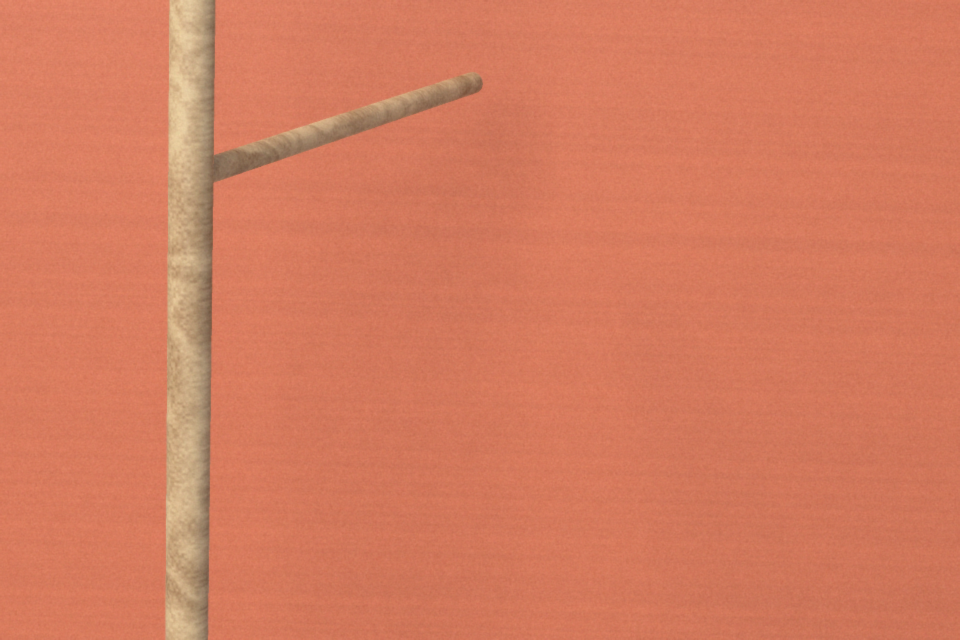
camera range to the spot at pixel (635,216) (m) = 0.813
camera-to-spot at pixel (212,633) distance (m) = 0.852
viewer distance to the spot at pixel (205,639) (m) = 0.624
measured depth of the spot at pixel (486,177) (m) = 0.808
closer to viewer the spot at pixel (762,214) vs the spot at pixel (200,615) = spot at pixel (200,615)
